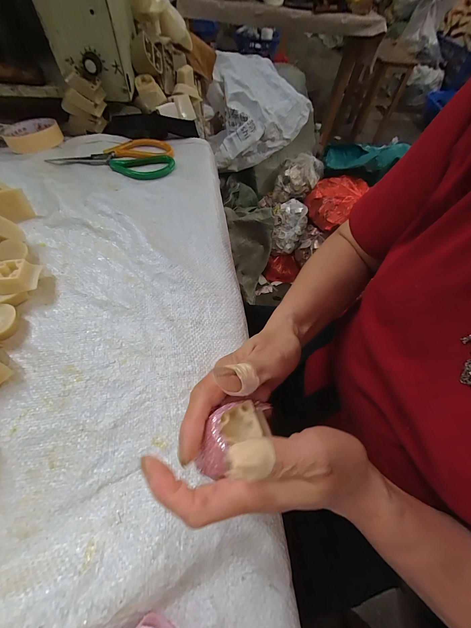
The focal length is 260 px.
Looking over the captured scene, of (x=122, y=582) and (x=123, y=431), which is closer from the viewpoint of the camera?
(x=122, y=582)

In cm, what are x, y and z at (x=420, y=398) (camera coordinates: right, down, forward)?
(14.1, 6.4, 19.9)

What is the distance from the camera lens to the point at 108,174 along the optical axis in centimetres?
41.2

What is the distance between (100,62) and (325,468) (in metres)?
0.604

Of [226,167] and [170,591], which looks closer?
[170,591]

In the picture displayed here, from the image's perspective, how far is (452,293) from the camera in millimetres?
191

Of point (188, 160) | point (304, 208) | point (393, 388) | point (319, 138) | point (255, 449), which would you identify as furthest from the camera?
point (319, 138)

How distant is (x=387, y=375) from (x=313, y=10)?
158.4 centimetres

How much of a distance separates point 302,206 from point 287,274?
29.4 cm

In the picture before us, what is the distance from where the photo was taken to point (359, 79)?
2.032 meters

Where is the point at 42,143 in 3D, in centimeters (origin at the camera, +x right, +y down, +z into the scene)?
(-31.5, -27.7, 42.6)

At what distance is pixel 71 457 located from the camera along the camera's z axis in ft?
0.719

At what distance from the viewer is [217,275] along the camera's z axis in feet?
1.083

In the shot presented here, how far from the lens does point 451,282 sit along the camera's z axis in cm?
19.1

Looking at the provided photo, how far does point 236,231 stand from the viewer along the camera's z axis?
98.6 centimetres

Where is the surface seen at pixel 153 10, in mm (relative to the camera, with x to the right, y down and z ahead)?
(-155, -576, 496)

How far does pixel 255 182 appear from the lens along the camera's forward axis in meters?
1.225

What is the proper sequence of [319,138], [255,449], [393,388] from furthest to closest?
1. [319,138]
2. [393,388]
3. [255,449]

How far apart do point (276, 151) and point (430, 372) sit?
48.32 inches

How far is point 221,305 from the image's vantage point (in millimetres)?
306

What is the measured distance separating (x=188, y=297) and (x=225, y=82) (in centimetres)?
114.4

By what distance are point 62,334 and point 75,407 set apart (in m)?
0.081
